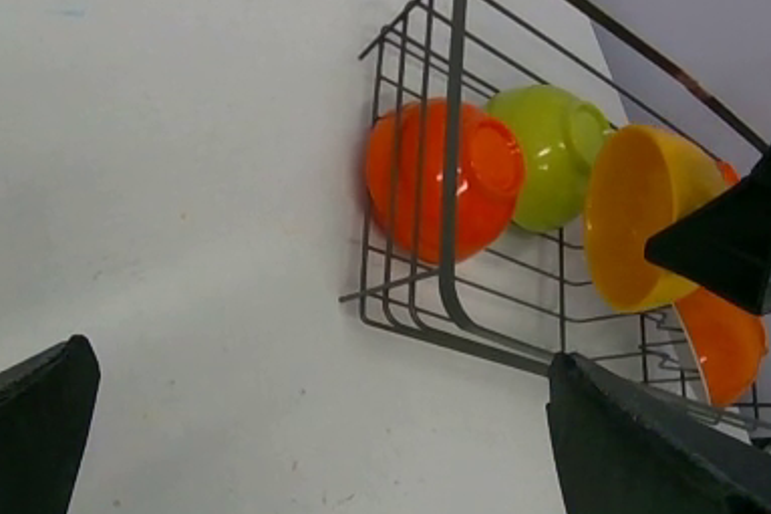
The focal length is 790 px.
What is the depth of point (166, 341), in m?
0.406
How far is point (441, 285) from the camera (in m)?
0.389
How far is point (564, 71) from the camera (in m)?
0.707
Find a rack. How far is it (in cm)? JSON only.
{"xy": [518, 305], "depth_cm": 58.7}
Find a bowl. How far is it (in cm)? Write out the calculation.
Location: (562, 130)
Edges: (540, 84), (572, 218)
Apparent span = √((572 - 540)² + (218 - 84)²) = 138 px
Physical span ≈ 9.7 cm
Depth = focal length × physical span / apparent span = 790 × 9.7 / 138 = 55.5 cm
